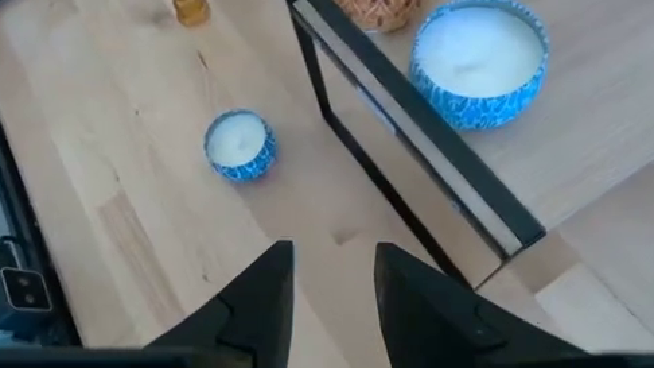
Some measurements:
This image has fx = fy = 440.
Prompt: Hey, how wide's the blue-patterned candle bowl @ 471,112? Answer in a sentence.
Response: The estimated width of the blue-patterned candle bowl @ 471,112 is 6.3 cm.

